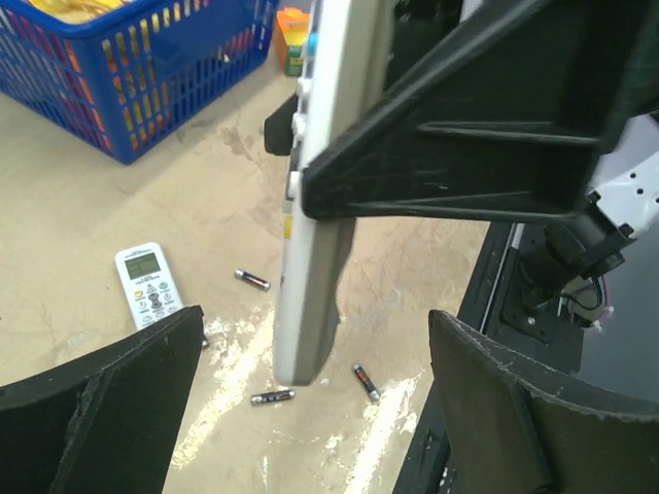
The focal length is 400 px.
In the direction the gripper is pointing, how far off is the white remote near column 149, row 288, in centimeters?
17.0 cm
What's the left-right separation from the fingertips to the white remote near column 149, row 288, in centimeters?
18.6 cm left
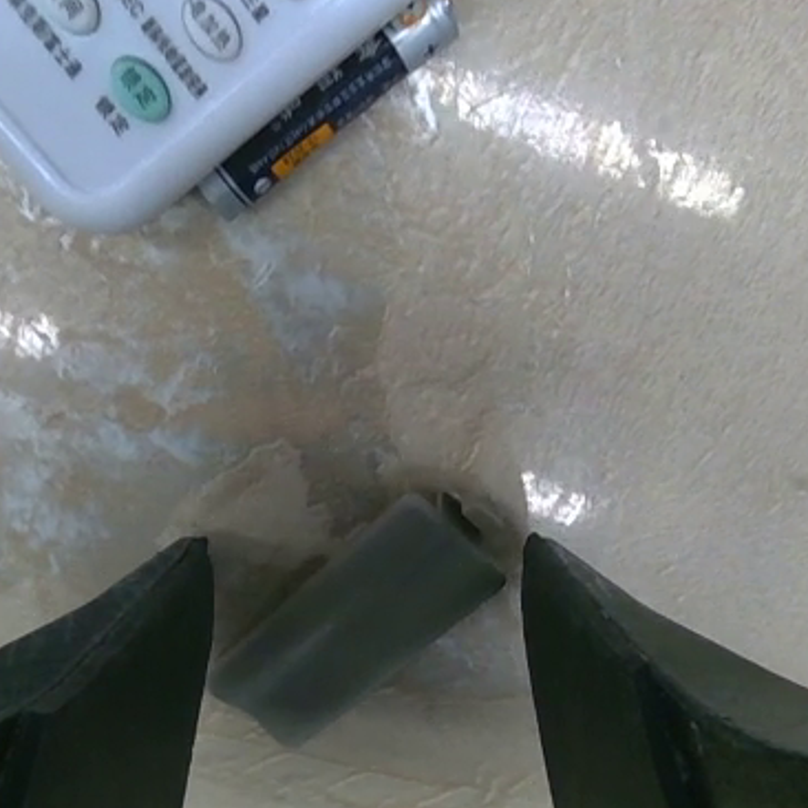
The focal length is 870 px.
In the direction the gripper is pointing, how far off is the white remote near column 118, row 47, in centimeters?
2.2 cm
What's the left-right separation from the fingertips to the white remote near column 118, row 47, in centimeters?
2.9 cm left
